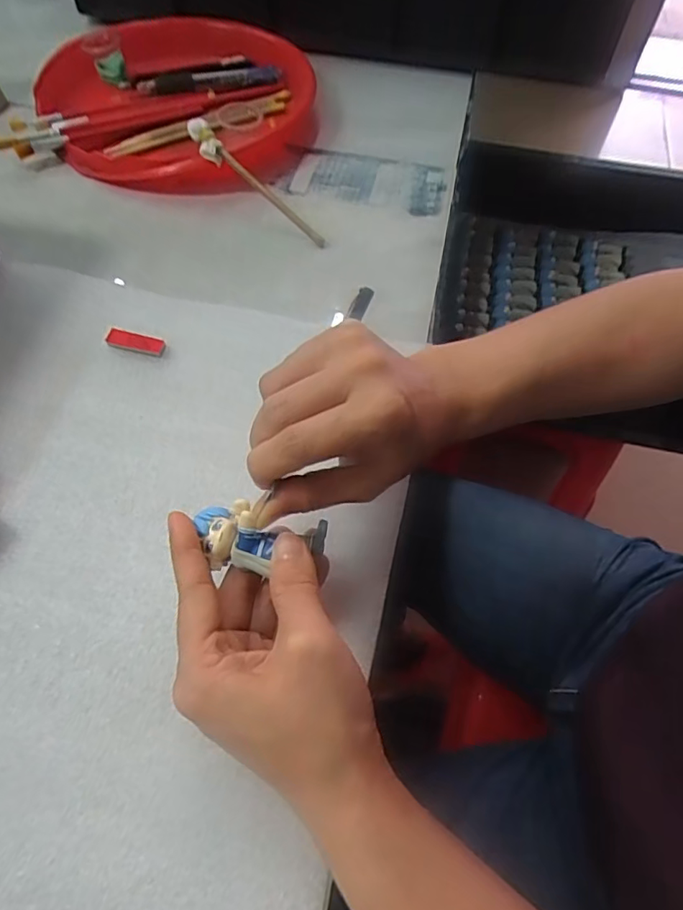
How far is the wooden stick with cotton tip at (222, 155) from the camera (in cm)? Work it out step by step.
Opposite edges: (191, 120), (320, 248)
True span ≈ 14.5 cm
Apparent span = √((320 - 191)² + (248 - 120)²) = 182 px
Focal length ≈ 550 px
Depth = focal length × true span / apparent span = 550 × 14.5 / 182 = 43.8 cm
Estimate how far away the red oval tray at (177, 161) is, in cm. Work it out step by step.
Opposite edges: (33, 105), (316, 105)
True span ≈ 26.1 cm
Apparent span = 316 - 33 = 283 px
Depth = focal length × true span / apparent span = 550 × 26.1 / 283 = 50.7 cm
